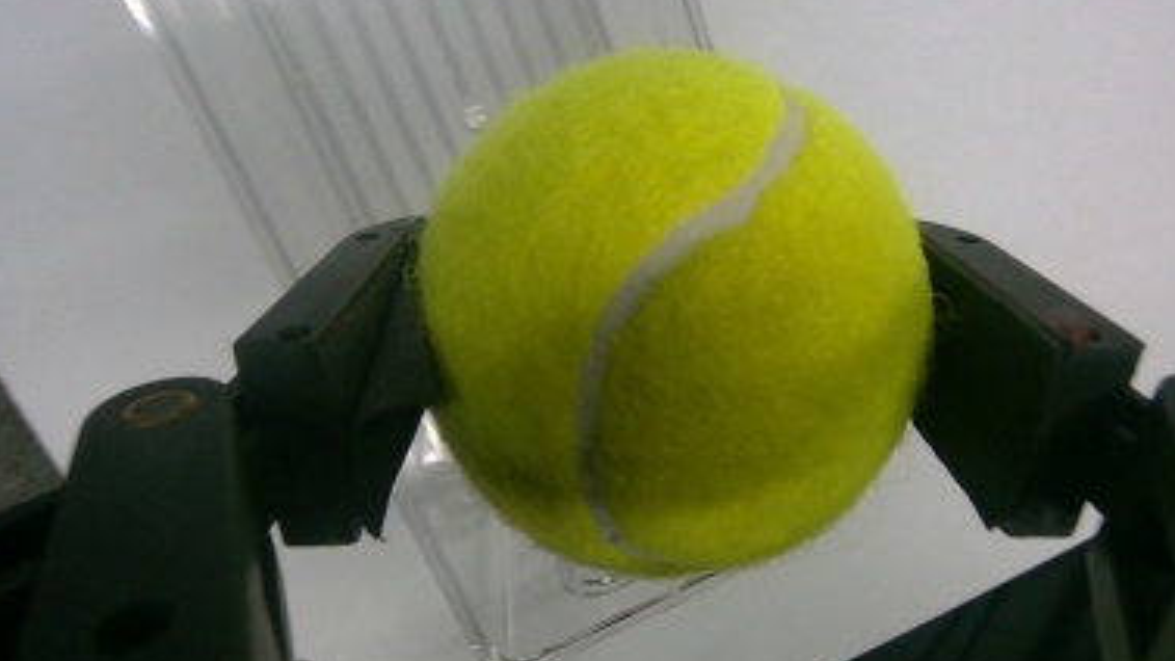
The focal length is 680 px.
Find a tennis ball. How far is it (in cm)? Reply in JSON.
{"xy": [668, 275], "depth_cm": 5.9}
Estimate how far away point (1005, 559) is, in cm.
28.7
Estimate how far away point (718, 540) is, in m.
0.068
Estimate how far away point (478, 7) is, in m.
0.197
